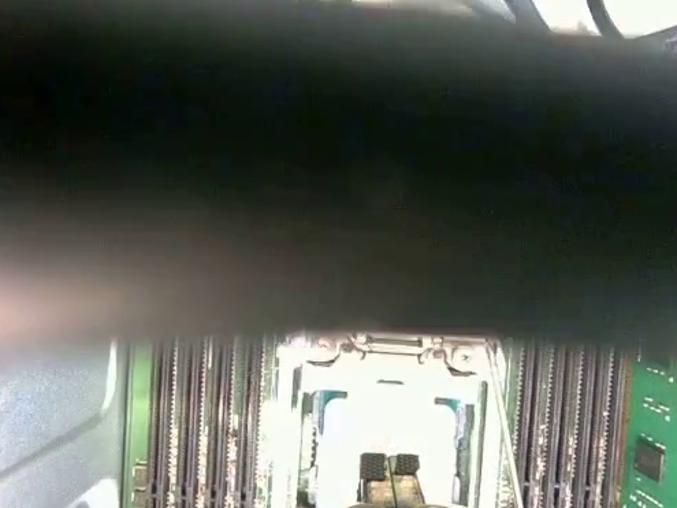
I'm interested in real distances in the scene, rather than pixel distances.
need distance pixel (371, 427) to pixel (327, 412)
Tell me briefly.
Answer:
Pixel (371, 427) and pixel (327, 412) sit about 15 mm from each other.
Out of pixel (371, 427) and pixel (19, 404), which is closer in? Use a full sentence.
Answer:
Of pixel (371, 427) and pixel (19, 404), the lower depth value goes to pixel (19, 404).
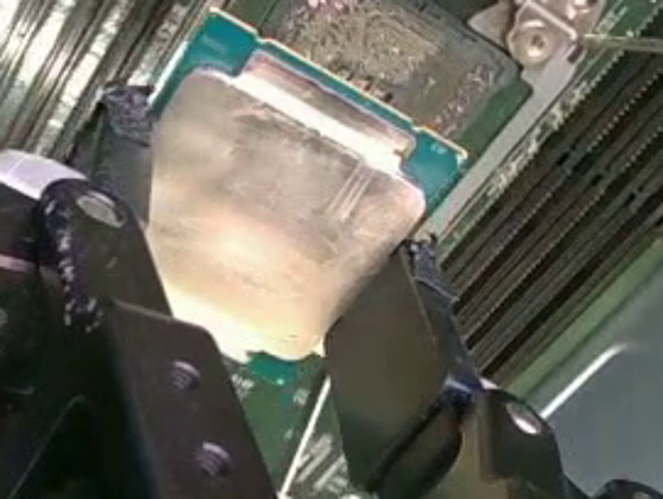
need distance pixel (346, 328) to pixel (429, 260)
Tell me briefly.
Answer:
Pixel (346, 328) and pixel (429, 260) sit about 17 mm from each other.
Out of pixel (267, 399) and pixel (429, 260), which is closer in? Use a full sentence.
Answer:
Of pixel (267, 399) and pixel (429, 260), the lower depth value goes to pixel (429, 260).
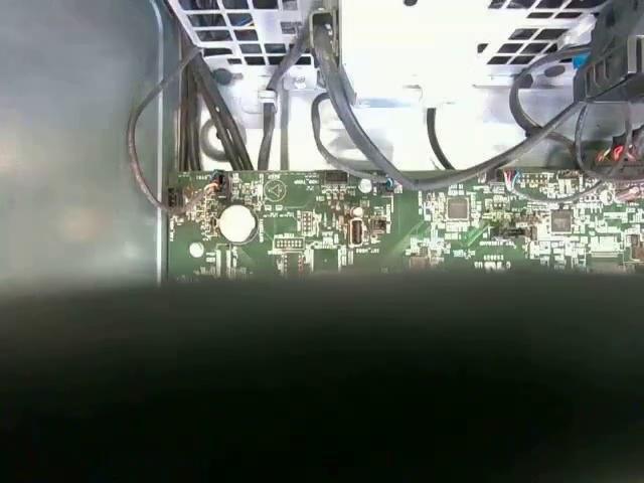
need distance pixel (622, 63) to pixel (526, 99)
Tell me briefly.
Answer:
Pixel (622, 63) and pixel (526, 99) sit about 87 mm from each other.
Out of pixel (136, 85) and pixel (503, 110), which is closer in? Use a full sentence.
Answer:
Of pixel (136, 85) and pixel (503, 110), the lower depth value goes to pixel (136, 85).
